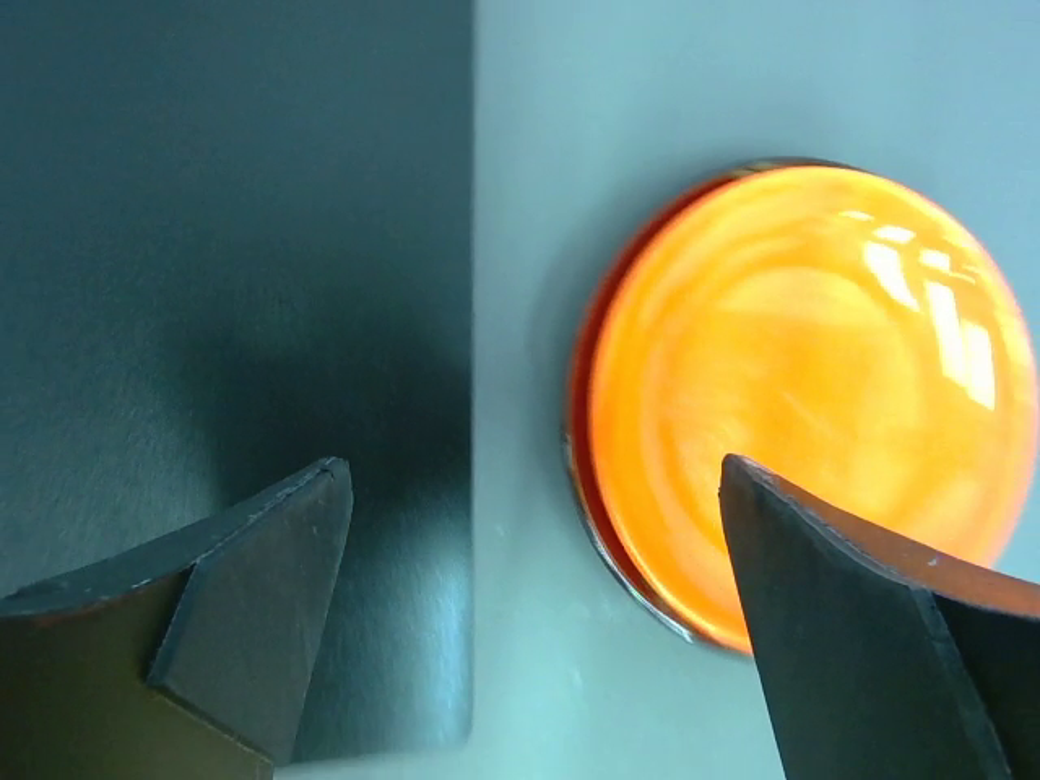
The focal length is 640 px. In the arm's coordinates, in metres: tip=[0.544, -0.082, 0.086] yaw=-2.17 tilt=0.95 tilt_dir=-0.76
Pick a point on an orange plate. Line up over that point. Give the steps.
Orange plate: pixel (811, 392)
Spot straight below the gripper: (494, 460)
Gap right in the image ~ 0.106 m
Gap up in the image ~ 0.022 m
Image right, in the arm's axes = (cos(yaw), sin(yaw)) = (cos(-2.17), sin(-2.17)) = (-0.564, -0.826)
Image up, in the arm's axes = (-sin(yaw), cos(yaw)) = (0.826, -0.564)
Move = gap right * image right + gap up * image up = 0.106 * (-0.564, -0.826) + 0.022 * (0.826, -0.564) = (-0.042, -0.100) m
Target = tip + move = (0.544, -0.082) + (-0.042, -0.100) = (0.502, -0.182) m
Length of the move = sqrt((-0.042)**2 + (-0.100)**2) = 0.108 m
Lined up before the move (within 0.02 m)? 0.108 >= 0.02, so no
